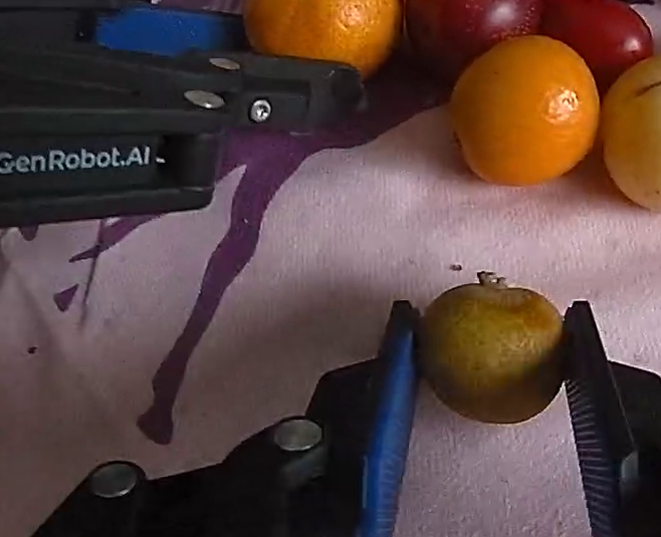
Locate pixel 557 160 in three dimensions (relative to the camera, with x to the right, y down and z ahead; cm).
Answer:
(5.2, -2.5, 13.4)

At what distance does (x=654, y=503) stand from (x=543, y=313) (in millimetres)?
47

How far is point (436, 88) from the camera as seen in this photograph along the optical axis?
0.572 feet

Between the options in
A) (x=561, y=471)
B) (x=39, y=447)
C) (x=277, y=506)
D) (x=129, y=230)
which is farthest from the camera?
(x=129, y=230)

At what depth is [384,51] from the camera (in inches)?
6.40

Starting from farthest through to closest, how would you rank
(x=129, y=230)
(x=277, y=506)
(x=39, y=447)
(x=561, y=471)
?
(x=129, y=230) > (x=39, y=447) > (x=561, y=471) > (x=277, y=506)

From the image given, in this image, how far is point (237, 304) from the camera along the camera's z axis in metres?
0.153

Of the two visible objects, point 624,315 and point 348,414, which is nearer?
point 348,414

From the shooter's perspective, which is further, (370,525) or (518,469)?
(518,469)

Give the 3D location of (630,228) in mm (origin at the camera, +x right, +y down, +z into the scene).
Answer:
(72, -9, 138)

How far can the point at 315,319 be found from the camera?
5.75 inches

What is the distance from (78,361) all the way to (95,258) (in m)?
0.032

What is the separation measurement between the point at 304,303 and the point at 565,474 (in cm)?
7.1

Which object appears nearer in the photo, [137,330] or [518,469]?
[518,469]

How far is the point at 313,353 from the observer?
0.142 m

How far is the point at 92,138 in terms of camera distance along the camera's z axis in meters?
0.086

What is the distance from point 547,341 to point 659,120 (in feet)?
0.190

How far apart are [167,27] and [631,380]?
15.2cm

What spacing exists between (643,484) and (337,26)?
5.17 inches

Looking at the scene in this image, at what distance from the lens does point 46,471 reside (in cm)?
13.7

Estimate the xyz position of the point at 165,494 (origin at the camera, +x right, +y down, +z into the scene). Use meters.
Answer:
(-0.024, 0.031, 0.080)

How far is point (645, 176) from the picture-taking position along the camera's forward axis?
12.6 centimetres

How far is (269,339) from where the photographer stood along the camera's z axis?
14.6 centimetres
